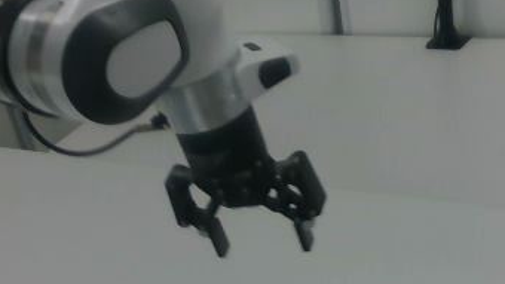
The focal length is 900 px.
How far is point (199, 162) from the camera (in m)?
0.81
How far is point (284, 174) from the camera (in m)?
0.83
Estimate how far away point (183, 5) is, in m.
0.71
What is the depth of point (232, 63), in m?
0.76
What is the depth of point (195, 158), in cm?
80.5
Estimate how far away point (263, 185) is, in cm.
83.6
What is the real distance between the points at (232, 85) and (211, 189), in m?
0.13
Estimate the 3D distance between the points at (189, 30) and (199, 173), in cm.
14.5
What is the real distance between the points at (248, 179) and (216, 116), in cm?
9.0
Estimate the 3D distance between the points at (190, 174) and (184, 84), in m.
0.14
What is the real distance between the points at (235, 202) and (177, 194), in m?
0.06
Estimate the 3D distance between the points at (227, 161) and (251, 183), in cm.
4.6
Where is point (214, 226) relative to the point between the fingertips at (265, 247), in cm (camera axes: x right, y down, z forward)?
-5.1, -2.1, -0.3
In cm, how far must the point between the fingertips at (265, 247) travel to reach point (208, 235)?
5.8
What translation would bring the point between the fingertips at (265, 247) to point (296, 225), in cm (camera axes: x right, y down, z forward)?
2.9, -2.2, -4.6
